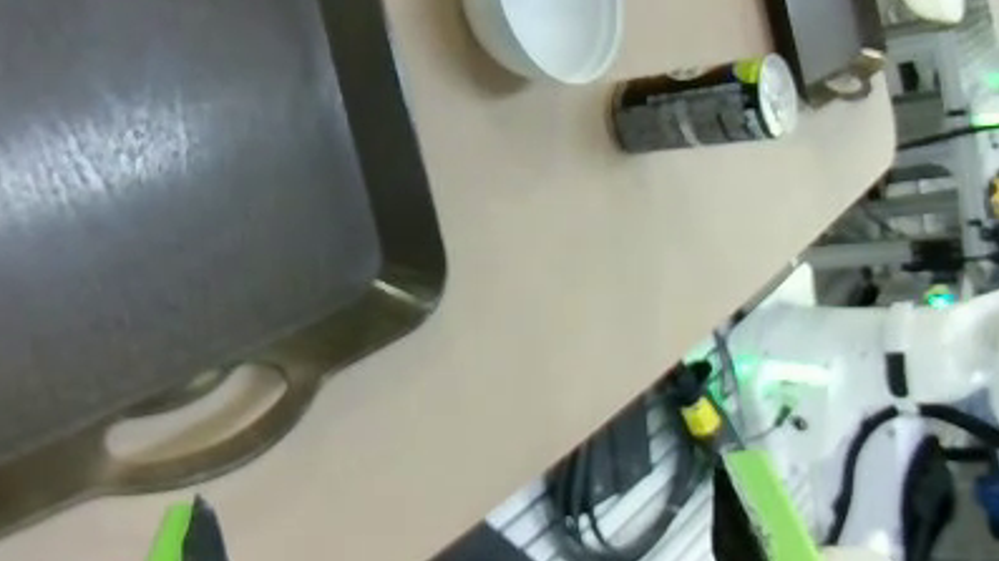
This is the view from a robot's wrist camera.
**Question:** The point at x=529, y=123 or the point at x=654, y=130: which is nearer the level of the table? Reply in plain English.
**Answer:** It's the point at x=529, y=123.

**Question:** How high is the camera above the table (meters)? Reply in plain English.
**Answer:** The camera is at 0.334 m.

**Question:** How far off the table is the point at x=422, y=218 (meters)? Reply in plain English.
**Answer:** It's 0.023 m up.

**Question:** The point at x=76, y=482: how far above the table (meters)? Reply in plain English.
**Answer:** It's 0.020 m up.

